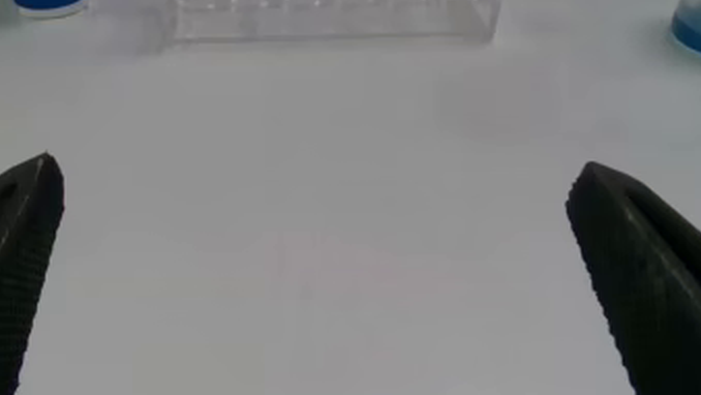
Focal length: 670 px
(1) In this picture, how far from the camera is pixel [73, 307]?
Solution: 10.9 in
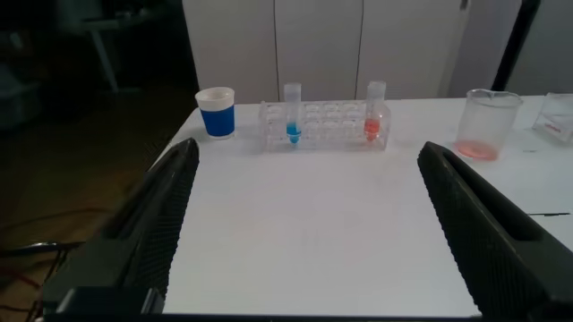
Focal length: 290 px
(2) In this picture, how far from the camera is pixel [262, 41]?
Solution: 52.0 in
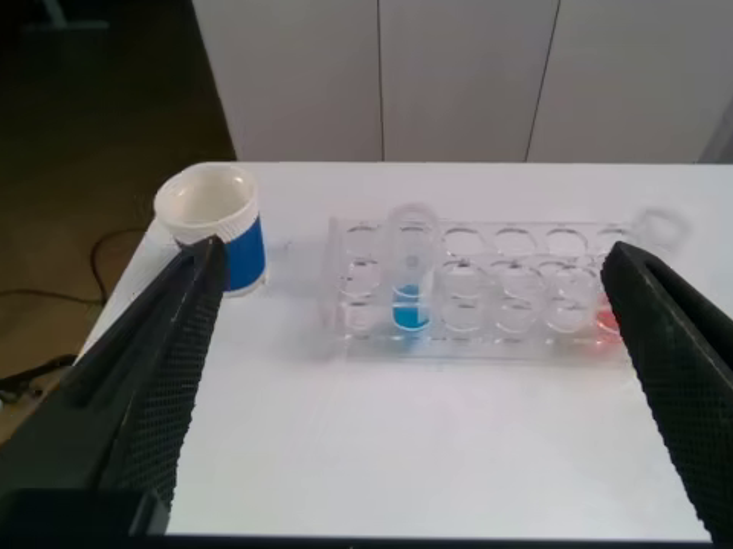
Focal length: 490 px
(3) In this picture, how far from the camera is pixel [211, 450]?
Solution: 13.1 in
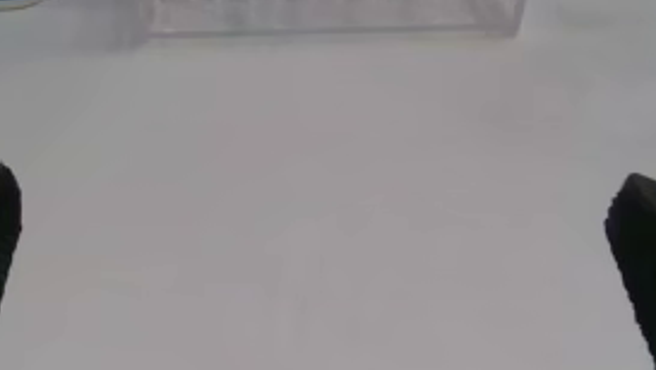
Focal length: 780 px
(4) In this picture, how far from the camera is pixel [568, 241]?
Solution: 13.5 in
